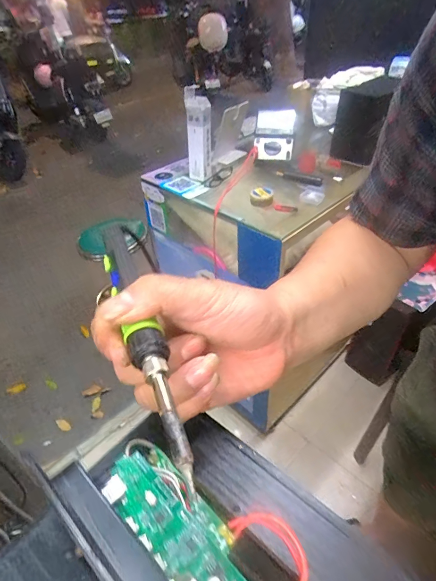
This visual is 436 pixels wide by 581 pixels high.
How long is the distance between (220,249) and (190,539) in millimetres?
907

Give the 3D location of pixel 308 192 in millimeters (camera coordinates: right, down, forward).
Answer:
(231, -250, 936)

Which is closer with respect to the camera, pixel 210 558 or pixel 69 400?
pixel 210 558

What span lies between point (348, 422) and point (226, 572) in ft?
4.263

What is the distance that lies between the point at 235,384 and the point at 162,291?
0.086 m

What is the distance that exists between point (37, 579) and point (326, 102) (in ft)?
4.785

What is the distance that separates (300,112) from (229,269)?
802 millimetres

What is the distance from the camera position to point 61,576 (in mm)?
201

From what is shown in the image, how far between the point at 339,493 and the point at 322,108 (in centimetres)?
134.8

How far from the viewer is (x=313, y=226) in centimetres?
85.1

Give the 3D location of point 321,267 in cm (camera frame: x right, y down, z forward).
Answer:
(9.4, -2.1, 33.2)

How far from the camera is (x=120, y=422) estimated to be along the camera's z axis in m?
1.465

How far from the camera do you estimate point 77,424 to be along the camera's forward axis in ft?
5.355

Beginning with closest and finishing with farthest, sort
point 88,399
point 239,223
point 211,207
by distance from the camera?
point 239,223 → point 211,207 → point 88,399

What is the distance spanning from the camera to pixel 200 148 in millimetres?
974

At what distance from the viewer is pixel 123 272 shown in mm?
1738

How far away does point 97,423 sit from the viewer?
160.3 centimetres

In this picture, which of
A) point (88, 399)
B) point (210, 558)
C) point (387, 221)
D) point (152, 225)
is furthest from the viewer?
point (88, 399)

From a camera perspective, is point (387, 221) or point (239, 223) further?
point (239, 223)

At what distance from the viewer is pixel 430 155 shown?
0.300m

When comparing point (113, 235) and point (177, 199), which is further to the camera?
point (113, 235)

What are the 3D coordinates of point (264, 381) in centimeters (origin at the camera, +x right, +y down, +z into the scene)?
(3.2, 6.3, 25.3)

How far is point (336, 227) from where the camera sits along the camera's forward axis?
0.410 meters
